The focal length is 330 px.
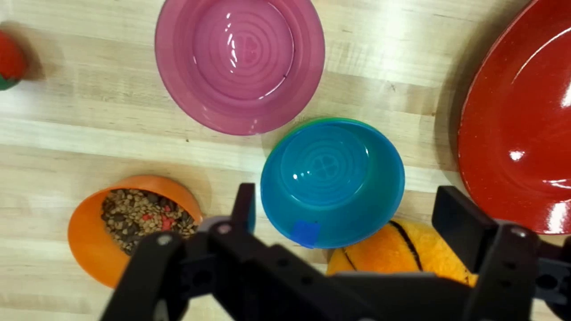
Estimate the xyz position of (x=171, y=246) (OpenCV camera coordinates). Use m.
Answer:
(-0.035, 0.027, 0.102)

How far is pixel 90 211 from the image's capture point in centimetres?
30.8

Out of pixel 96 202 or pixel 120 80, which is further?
pixel 96 202

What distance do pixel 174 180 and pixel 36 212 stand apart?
14.7cm

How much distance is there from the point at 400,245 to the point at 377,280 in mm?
223

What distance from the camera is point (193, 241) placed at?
11.4 centimetres

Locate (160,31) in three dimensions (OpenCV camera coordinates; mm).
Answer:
(-99, -103, 260)

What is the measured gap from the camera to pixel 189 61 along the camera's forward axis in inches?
10.61

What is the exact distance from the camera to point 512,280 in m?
0.084

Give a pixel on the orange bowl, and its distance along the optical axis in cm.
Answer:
[91,241], 31.8 cm

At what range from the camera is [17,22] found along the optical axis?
0.851 feet

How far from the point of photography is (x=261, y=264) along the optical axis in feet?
0.289

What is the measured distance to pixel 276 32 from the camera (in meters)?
0.270

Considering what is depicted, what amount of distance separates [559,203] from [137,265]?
41.1 centimetres

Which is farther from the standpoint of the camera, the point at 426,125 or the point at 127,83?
the point at 426,125

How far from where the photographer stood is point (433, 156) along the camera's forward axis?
326 mm

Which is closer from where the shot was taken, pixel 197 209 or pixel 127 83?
pixel 127 83

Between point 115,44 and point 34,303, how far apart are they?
1.072 ft
